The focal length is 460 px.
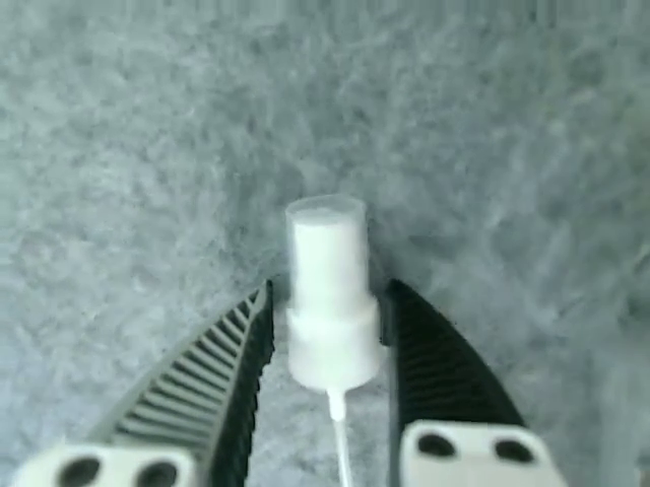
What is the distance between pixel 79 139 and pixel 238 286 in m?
0.055

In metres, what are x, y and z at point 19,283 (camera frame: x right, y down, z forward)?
(-0.086, 0.010, 0.130)

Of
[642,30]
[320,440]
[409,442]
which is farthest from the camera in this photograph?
[320,440]

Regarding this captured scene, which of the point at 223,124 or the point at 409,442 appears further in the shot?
the point at 223,124

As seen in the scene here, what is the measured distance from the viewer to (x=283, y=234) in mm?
123

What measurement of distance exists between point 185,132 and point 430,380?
8.1 centimetres

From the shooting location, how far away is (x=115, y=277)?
5.09 inches

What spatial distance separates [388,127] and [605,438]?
0.126 m

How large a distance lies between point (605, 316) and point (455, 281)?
4.5 cm

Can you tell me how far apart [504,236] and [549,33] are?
0.161 ft

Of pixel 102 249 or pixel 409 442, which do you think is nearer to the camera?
pixel 409 442

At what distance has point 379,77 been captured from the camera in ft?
0.351

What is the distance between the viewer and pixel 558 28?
0.102 m

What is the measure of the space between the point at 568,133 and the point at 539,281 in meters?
0.040

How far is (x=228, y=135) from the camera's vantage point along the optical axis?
113mm

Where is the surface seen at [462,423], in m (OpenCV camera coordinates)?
(0.024, 0.030, 0.078)

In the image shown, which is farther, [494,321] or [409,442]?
[494,321]

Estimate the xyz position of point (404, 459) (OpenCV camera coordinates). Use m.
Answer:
(0.013, 0.033, 0.071)

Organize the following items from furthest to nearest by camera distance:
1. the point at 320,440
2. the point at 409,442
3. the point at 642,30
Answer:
the point at 320,440, the point at 642,30, the point at 409,442

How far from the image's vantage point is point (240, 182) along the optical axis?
0.387 ft

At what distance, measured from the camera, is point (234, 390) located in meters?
0.091

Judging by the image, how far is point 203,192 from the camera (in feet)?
0.391

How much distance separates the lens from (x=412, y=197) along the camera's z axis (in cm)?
11.8
